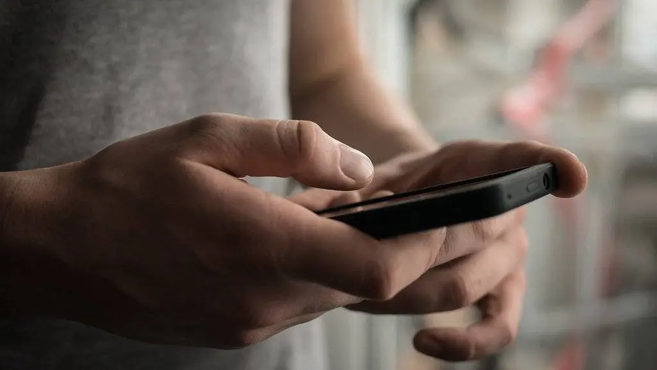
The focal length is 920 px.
Out of the spot at (108, 251) and the spot at (501, 163), the one further from the camera is the spot at (501, 163).
The depth of the black smartphone located at (447, 202) is 330 mm.
Of the spot at (68, 292) and the spot at (117, 50), the camera is closer to the spot at (68, 292).
